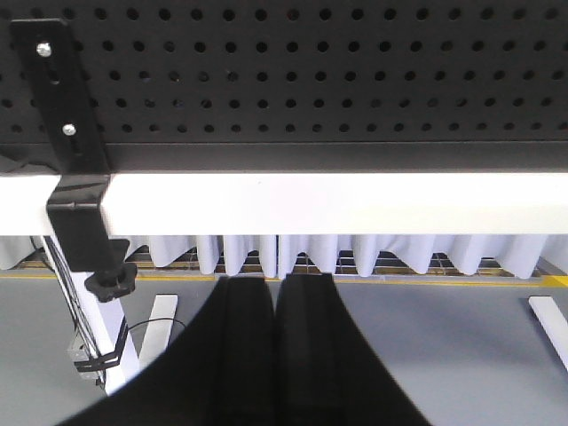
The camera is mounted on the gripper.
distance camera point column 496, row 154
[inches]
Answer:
10.9 inches
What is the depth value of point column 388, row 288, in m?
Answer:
1.318 meters
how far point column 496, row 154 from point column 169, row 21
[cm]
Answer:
21.1 centimeters
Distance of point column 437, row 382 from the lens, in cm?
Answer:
108.0 centimeters
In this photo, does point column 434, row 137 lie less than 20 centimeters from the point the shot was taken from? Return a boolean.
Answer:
False
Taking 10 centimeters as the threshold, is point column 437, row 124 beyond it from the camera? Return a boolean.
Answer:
True
